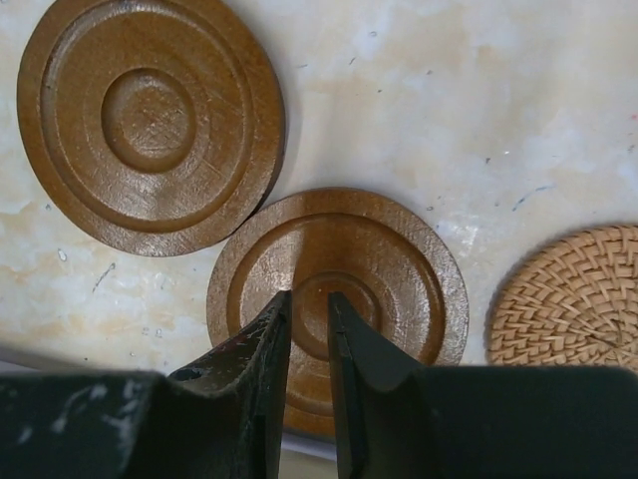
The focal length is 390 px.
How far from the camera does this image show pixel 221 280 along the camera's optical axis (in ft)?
0.54

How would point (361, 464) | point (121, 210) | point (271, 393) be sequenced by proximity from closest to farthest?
point (361, 464) → point (271, 393) → point (121, 210)

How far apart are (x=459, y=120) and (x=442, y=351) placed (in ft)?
0.31

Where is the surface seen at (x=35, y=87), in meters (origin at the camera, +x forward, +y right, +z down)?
(0.157, -0.115, -0.063)

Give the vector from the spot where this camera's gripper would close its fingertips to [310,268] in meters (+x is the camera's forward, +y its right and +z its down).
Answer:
(0.012, 0.000, -0.009)

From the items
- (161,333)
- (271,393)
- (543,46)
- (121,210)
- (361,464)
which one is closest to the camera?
(361,464)

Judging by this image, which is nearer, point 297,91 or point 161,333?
point 297,91

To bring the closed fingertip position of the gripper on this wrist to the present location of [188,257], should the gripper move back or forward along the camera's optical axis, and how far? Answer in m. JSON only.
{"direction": "forward", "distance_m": 0.026}

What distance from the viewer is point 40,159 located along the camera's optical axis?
0.16m

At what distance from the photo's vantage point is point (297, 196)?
155mm

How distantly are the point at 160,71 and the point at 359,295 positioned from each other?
0.389 feet

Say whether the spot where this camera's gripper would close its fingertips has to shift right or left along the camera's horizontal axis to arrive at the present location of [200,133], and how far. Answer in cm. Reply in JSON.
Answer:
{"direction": "left", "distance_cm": 4.3}

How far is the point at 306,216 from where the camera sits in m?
0.16

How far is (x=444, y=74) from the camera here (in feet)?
0.48

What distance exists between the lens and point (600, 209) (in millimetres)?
153

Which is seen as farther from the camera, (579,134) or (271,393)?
(579,134)

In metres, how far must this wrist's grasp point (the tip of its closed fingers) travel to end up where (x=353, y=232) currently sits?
0.03

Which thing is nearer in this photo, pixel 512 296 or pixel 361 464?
pixel 361 464

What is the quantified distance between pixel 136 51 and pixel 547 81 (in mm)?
157

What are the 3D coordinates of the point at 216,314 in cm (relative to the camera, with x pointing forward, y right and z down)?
(16.7, -4.4, 3.1)

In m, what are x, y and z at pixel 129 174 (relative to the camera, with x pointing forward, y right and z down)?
(0.161, -0.079, -0.028)

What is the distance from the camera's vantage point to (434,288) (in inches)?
6.19

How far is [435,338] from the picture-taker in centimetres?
16.1

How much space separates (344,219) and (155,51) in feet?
0.32

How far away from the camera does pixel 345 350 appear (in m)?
0.09

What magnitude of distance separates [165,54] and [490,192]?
13.8 cm

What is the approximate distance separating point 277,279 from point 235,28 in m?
0.10
